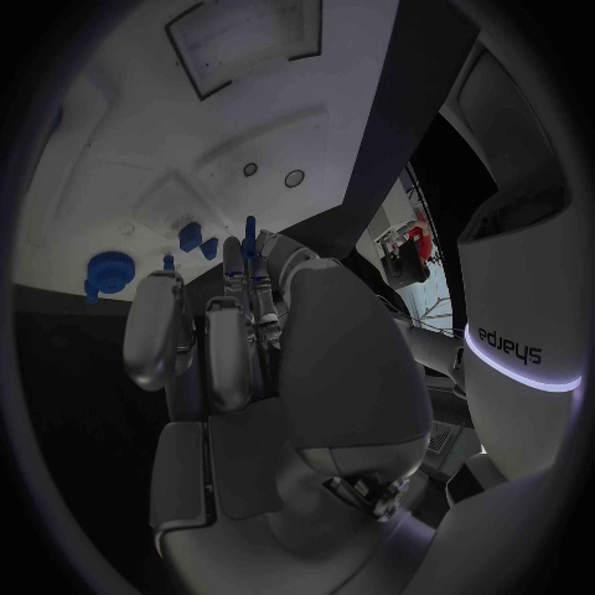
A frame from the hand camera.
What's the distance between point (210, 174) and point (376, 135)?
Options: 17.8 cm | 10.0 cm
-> 17.8 cm
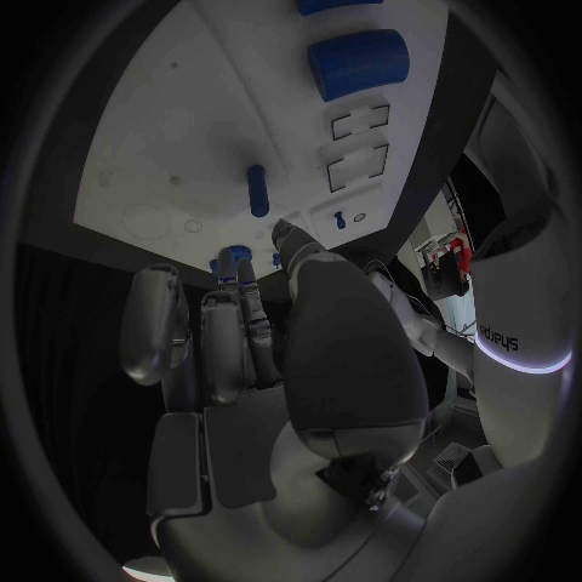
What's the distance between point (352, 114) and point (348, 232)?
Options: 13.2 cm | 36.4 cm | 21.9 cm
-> 21.9 cm
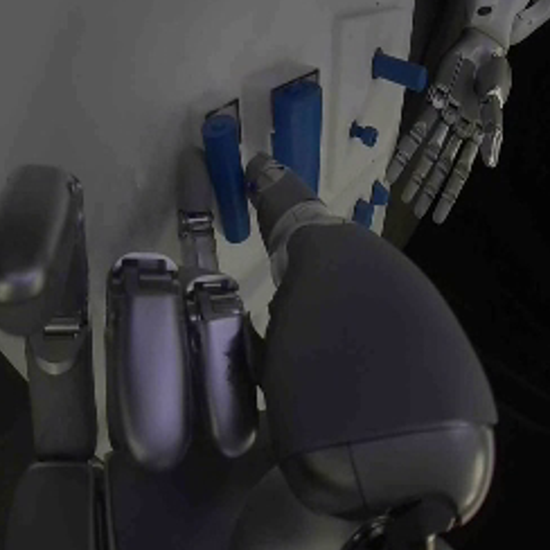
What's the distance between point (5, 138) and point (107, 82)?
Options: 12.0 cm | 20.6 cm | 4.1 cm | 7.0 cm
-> 4.1 cm
